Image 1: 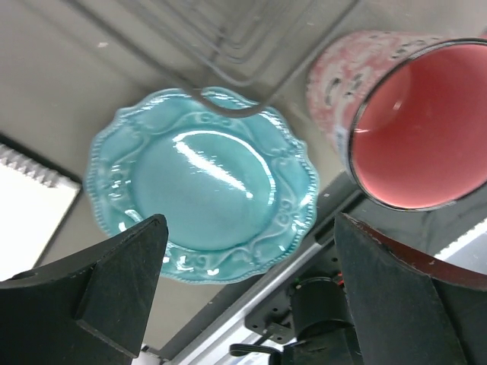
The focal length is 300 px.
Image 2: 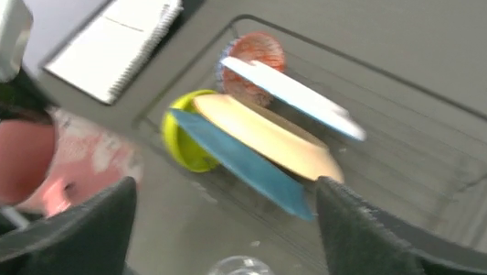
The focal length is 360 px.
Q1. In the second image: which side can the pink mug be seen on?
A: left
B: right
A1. A: left

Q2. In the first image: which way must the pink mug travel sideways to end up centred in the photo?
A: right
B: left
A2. B: left

